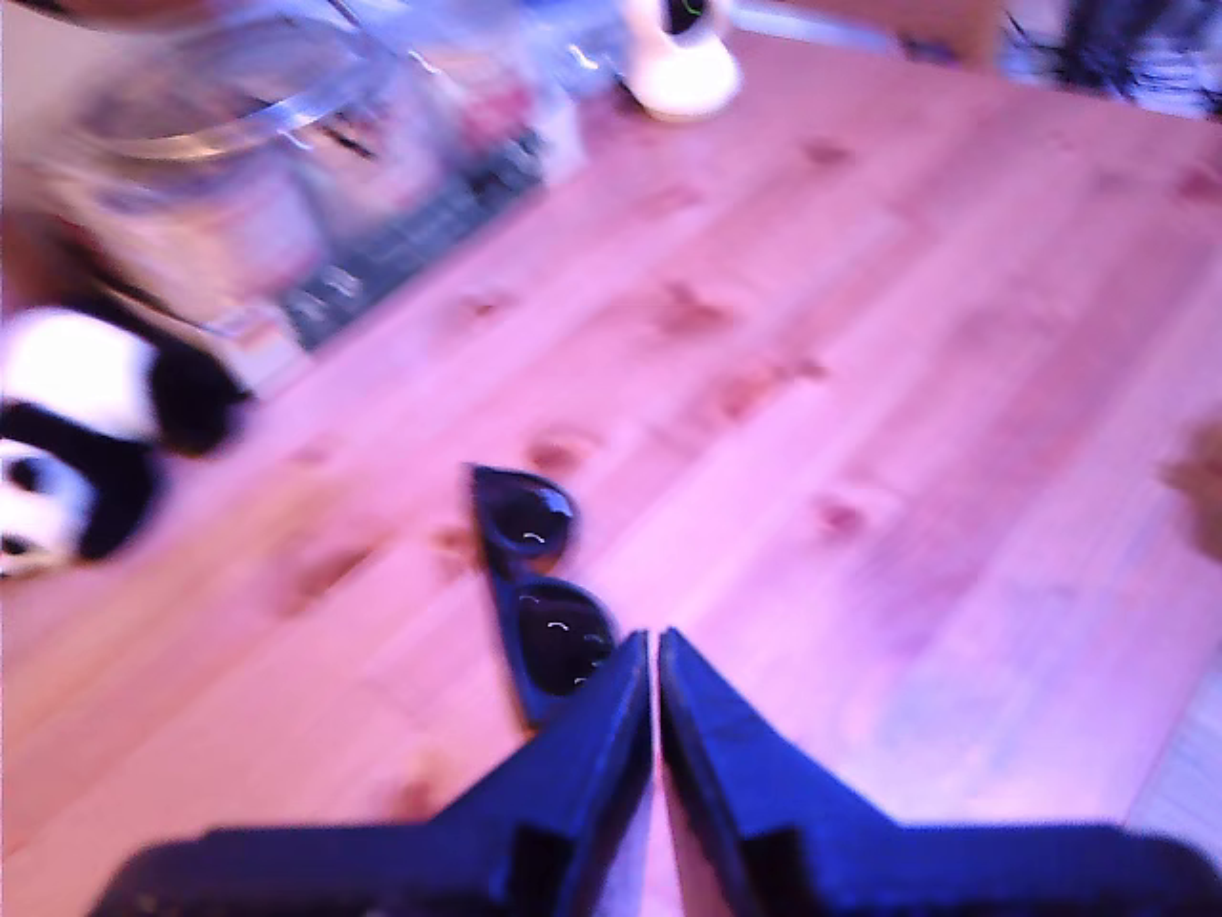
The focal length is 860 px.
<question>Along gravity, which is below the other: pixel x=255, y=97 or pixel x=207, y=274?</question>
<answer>pixel x=207, y=274</answer>
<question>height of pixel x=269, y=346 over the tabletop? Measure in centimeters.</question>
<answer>3.0</answer>
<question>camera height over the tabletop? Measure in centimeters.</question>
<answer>32.5</answer>
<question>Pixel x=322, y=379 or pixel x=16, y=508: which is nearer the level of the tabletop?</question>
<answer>pixel x=322, y=379</answer>
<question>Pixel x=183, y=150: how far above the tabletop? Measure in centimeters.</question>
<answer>12.5</answer>
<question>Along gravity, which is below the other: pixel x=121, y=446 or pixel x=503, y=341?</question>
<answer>pixel x=503, y=341</answer>
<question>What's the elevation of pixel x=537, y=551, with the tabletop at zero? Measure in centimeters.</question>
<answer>2.1</answer>
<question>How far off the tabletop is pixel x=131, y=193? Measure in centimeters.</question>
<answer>12.1</answer>
